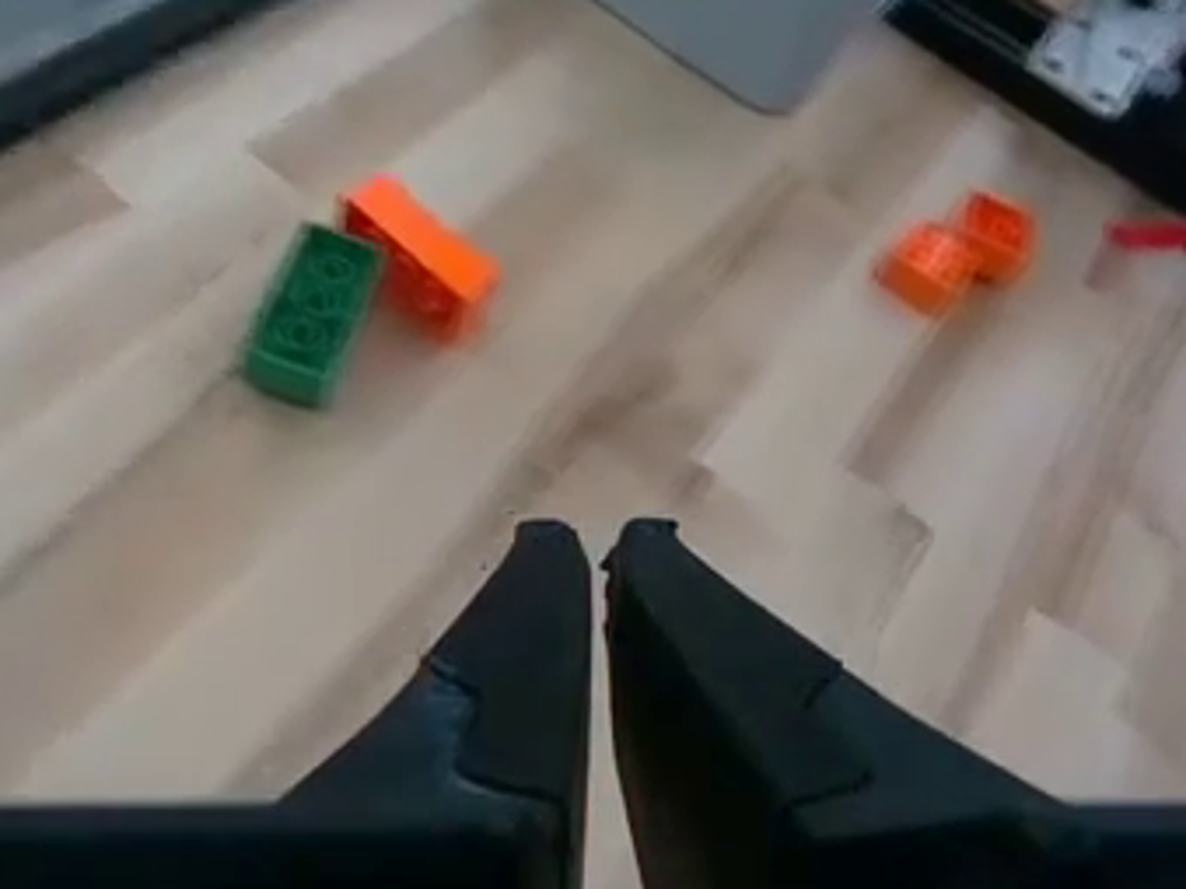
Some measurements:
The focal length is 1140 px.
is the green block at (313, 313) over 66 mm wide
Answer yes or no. no
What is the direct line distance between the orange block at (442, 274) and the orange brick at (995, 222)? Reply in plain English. A string stretched from the orange block at (442, 274) to the orange brick at (995, 222) would measure 271 mm.
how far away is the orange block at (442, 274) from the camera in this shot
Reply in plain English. The picture puts the orange block at (442, 274) at a depth of 408 mm.
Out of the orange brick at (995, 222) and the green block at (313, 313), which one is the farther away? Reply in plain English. Between the orange brick at (995, 222) and the green block at (313, 313), the one lying at greater depth is the orange brick.
